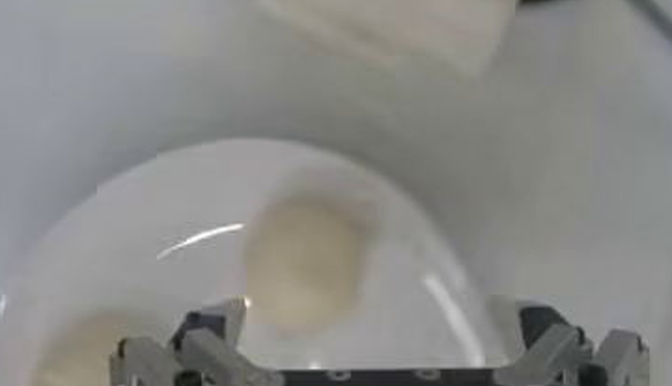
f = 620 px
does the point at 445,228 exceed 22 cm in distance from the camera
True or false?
true
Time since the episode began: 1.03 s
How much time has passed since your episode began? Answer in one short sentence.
1.03 s have passed since the episode began.
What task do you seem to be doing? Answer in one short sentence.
I seem to be picking up or placing pale, round items on a white dish.
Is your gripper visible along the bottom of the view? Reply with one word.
Yes
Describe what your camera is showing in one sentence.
A blurry view looks down past gripper fingers at a shiny white dish holding pale, rounded items, with a whitish object near the top on a pale surface.
